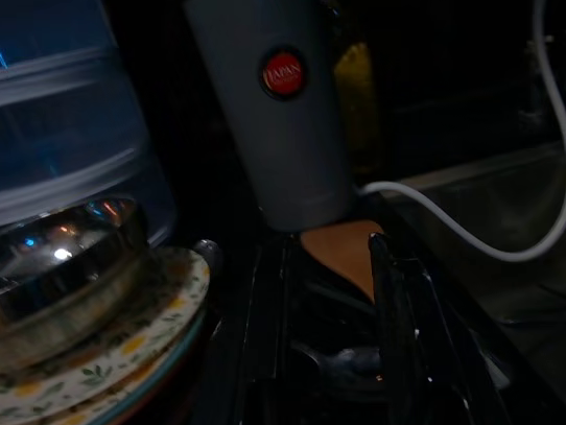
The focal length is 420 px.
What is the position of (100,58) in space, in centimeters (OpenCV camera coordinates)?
(-18.6, -15.7, 42.3)

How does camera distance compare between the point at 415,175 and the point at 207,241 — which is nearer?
the point at 207,241

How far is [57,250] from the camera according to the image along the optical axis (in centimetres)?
36.0

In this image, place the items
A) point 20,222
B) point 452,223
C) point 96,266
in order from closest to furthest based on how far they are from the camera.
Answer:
point 96,266, point 20,222, point 452,223

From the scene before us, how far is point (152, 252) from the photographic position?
1.381 ft

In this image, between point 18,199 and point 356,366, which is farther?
point 18,199

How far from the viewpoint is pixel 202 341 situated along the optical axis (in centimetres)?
31.4

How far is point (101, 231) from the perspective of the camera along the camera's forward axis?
14.28 inches

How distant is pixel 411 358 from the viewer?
0.069 meters

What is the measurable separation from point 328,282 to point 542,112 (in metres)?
0.438

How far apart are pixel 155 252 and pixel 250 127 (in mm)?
155

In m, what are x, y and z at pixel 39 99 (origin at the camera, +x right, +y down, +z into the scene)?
(-0.233, -0.108, 0.400)

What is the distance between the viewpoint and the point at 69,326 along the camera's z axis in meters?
0.287

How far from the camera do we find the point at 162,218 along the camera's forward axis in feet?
1.617

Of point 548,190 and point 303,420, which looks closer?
point 303,420

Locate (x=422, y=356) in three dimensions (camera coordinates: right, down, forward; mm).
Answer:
(23, 24, 68)

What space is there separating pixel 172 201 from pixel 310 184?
0.188 m

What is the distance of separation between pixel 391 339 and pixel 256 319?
0.027 m

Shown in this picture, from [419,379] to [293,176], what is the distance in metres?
0.362

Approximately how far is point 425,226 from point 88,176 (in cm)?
38.8

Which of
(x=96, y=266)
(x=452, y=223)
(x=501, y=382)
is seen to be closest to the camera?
(x=501, y=382)

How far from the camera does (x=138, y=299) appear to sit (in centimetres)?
35.4

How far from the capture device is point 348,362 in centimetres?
25.0
